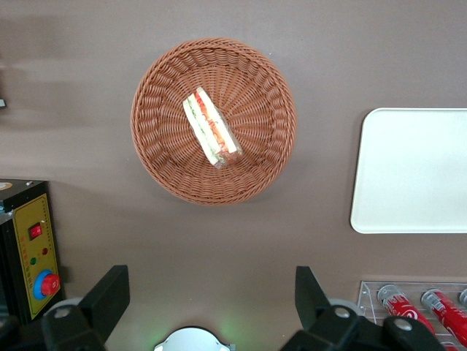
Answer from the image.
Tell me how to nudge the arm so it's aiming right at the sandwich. 2.6 centimetres left and 8.6 centimetres up.
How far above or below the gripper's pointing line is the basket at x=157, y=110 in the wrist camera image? 11.9 centimetres up.
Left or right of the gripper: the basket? Left.
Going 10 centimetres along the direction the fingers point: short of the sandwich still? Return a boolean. True
